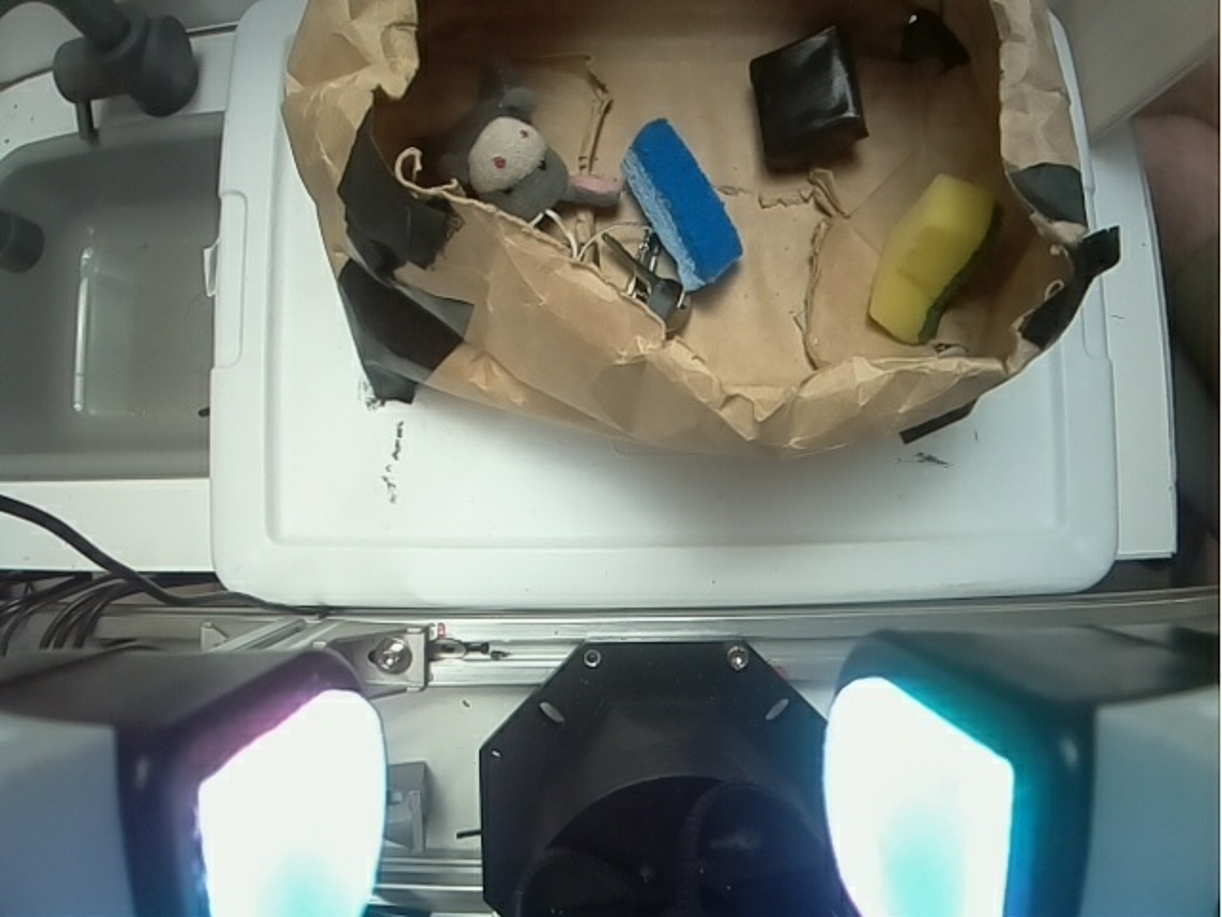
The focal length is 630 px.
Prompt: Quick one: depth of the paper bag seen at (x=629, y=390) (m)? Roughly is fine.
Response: It's about 0.17 m away.

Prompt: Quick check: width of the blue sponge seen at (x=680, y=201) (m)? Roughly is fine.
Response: Looks like 0.03 m.

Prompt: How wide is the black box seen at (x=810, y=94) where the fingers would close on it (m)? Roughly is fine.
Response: About 0.04 m, judging by the image.

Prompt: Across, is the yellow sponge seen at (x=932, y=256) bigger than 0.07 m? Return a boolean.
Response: False

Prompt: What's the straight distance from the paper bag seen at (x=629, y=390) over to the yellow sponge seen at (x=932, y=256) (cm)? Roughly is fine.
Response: Roughly 15 cm in a straight line.

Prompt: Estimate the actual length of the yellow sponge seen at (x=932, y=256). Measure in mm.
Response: About 68 mm, I think.

